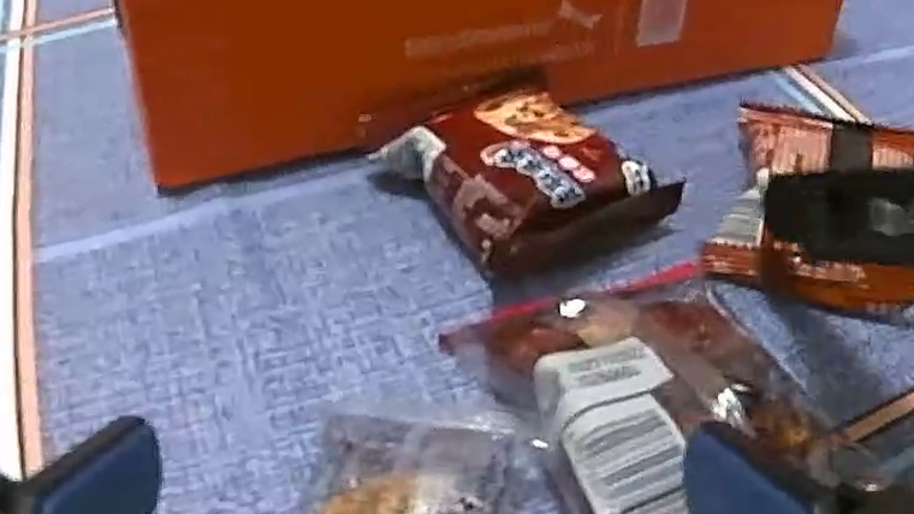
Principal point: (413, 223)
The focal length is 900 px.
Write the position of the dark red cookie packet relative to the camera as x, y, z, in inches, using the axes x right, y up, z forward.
1.1, 0.3, 9.9
